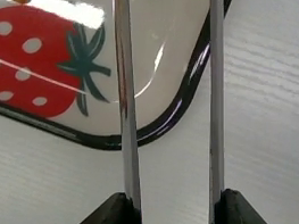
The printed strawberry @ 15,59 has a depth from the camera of 24 cm.
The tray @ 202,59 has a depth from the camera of 23 cm.
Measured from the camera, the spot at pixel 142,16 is 24 cm away.
